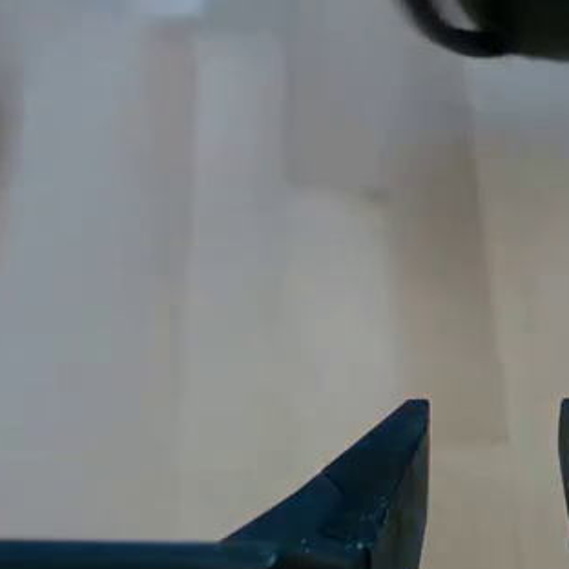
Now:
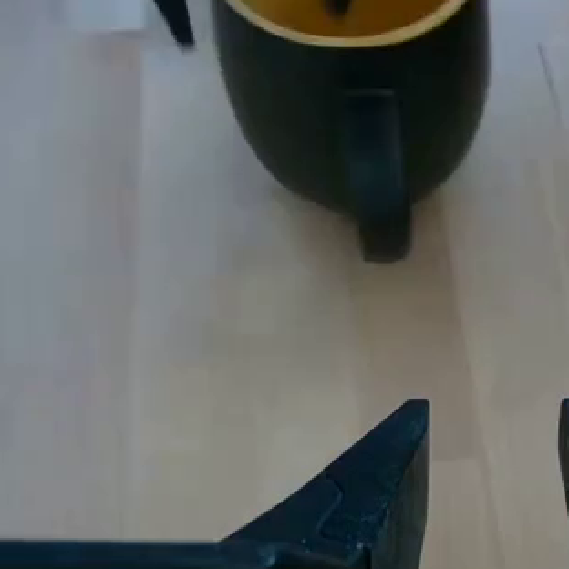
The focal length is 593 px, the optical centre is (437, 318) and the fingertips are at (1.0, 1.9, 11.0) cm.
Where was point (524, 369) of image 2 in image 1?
[549, 368]
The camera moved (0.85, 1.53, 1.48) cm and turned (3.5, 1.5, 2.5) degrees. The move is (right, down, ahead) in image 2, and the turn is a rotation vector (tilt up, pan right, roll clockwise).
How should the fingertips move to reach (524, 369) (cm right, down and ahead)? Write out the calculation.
Same point in image 1: (549, 368)
Lens distortion: small
With the camera's turn undone = (549, 368) rotated by (-3.5, -1.5, -2.5) degrees = (537, 400)
Disparity in y = 400 − 369 = 31 px
Pixels from centre = 400 − 318 = 82 px
Depth = (focal length × move down − pixels from centre × move ahead) / disparity = (593 × 1.53 − 82 × 1.48) / 31 = (907.29 − 121.36) / 31 = 785.93 / 31 = 25.4 cm
Right of the camera = (x − centre x) × depth / focal length = (524 − 437) × 25.4 / 593 = 3.7 cm
Down from the camera = (y − centre y) × depth / focal length = (369 − 318) × 25.4 / 593 = 2.2 cm
From the fingertips = (right, down, depth) − fingertips = (3.7, 2.2, 25.4) − (1.0, 1.9, 11.0) = (2.7, 0.3, 14.4) cm
Would the fingertips close on that exact spot? no
